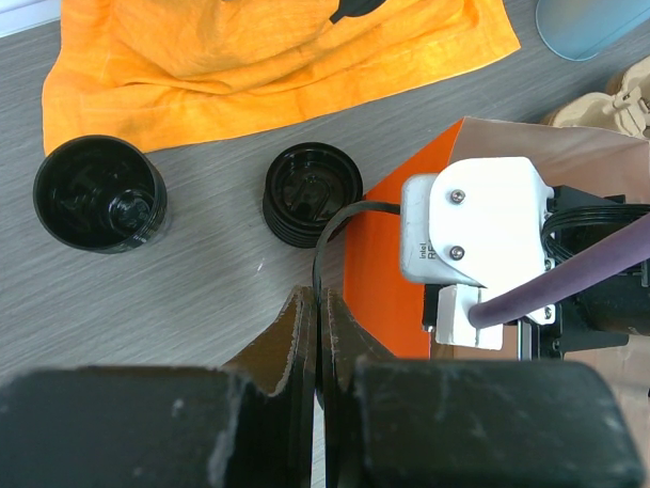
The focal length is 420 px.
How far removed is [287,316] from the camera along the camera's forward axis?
0.111m

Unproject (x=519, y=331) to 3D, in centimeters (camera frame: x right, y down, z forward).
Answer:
(8.3, 3.7, 17.7)

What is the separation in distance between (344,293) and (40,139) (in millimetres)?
352

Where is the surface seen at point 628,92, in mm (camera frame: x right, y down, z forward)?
(349, -175, 477)

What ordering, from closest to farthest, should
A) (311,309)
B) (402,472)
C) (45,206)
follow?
(402,472) < (311,309) < (45,206)

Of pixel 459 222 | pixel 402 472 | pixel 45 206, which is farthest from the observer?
pixel 45 206

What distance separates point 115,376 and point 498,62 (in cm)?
59.3

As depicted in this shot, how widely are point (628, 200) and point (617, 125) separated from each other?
0.292 metres

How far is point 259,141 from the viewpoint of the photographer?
0.463m

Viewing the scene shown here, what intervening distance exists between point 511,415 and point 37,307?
0.483 m

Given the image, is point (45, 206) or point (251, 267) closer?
point (45, 206)

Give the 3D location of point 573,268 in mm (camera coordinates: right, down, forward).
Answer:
(54, 5, 91)

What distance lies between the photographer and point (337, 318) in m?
0.110

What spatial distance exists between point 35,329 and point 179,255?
6.04 inches

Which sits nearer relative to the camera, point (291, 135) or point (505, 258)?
point (505, 258)

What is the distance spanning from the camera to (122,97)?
0.420m

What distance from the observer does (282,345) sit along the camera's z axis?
3.59 inches

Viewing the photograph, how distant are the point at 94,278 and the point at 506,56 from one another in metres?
0.546

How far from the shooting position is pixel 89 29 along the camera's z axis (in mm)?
413

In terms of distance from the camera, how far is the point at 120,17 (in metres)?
0.396

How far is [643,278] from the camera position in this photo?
0.526ft

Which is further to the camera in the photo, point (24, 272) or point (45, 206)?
point (24, 272)

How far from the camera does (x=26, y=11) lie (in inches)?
17.24
